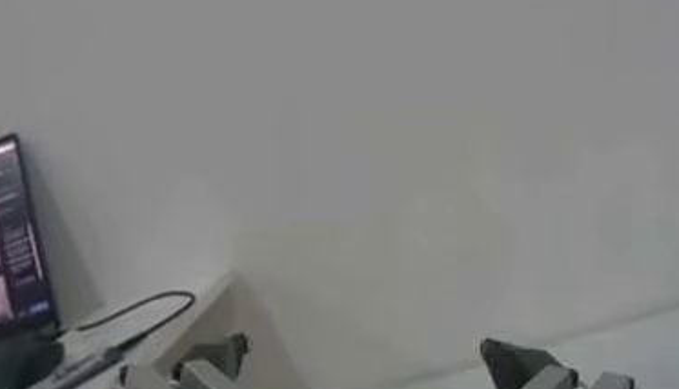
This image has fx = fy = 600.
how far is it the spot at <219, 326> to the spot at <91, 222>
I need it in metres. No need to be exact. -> 0.21 m
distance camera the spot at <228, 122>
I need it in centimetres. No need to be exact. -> 71 cm
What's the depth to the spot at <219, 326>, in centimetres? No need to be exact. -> 76 cm
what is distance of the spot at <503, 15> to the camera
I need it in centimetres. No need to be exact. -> 63 cm
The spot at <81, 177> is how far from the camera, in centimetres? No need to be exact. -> 76 cm
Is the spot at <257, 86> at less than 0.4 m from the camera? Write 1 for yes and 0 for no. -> 0
